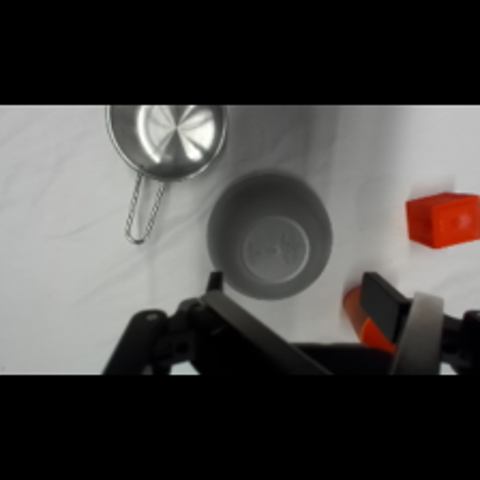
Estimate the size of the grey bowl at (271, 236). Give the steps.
Real size ≈ 16.6 cm
Edge pixels: (270, 174), (270, 298)
Size in pixels = 298 - 174 = 124 px
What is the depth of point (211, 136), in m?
0.332
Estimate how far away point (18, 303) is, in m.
0.390
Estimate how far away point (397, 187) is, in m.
0.364
